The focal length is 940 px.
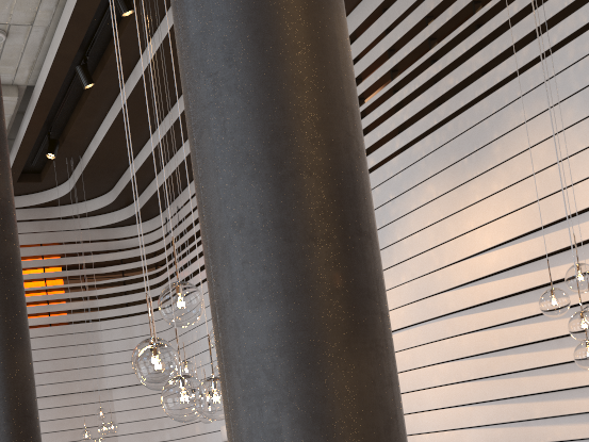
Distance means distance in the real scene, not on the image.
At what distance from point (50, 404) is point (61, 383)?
342 mm

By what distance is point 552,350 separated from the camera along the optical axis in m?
6.58

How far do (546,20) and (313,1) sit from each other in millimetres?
4737

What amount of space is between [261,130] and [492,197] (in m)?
5.16

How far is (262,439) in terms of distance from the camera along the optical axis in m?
1.80

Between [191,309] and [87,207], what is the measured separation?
11.4 metres

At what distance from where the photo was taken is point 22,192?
46.5ft

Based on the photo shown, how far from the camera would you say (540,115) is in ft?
21.0

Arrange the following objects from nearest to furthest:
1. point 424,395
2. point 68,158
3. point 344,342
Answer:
1. point 344,342
2. point 424,395
3. point 68,158

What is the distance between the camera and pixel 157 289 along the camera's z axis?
13971 mm

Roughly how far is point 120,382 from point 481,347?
8.03 m

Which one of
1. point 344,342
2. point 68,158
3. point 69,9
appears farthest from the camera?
point 68,158

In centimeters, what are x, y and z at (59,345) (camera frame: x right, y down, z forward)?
(-354, 185, 1393)

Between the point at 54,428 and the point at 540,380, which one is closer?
the point at 540,380

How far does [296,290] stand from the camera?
1.83 metres

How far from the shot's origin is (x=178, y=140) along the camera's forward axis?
11.9 m

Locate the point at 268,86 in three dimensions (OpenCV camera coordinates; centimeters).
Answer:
(-5, -26, 193)

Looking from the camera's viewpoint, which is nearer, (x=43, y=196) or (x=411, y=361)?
(x=411, y=361)

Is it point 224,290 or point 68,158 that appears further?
point 68,158

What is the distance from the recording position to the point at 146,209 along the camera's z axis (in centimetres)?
1405

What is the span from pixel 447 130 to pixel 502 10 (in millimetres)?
912

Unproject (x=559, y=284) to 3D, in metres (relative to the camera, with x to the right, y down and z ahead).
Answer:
(1.79, 0.44, 6.44)

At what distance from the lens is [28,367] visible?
19.3ft
